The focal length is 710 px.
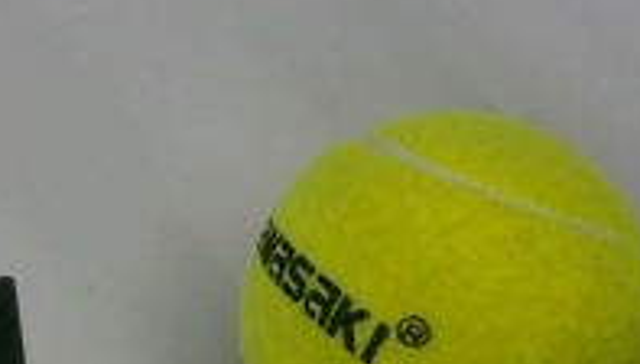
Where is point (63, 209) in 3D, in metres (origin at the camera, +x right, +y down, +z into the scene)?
(-0.057, 0.006, 0.157)

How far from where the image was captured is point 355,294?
89 mm

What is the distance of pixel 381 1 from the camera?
17.7 cm

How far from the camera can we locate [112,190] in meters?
0.158

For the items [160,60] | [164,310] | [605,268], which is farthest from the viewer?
[160,60]

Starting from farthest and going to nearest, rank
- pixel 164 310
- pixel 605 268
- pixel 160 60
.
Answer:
pixel 160 60 > pixel 164 310 > pixel 605 268

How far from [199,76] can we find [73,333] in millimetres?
65

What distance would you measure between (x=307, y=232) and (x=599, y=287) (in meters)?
0.039

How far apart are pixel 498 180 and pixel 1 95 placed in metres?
0.124

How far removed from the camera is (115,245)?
154mm

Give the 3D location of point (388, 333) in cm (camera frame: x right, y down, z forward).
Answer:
(0.8, 1.9, 8.6)

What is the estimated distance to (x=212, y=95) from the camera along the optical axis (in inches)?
6.58

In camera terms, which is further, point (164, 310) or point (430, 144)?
point (164, 310)

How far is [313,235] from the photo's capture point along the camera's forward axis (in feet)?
0.319

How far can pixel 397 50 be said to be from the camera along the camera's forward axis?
172mm

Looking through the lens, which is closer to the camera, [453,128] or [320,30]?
[453,128]

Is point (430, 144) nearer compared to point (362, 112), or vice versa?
point (430, 144)

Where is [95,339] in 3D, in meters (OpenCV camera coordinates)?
(-0.048, 0.033, 0.146)

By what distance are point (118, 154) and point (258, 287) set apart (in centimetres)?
7.2

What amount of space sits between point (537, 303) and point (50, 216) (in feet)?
0.367

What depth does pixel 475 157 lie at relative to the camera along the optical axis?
0.097m

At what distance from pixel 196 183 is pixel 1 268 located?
46 mm

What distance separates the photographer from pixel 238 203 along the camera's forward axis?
15.7cm
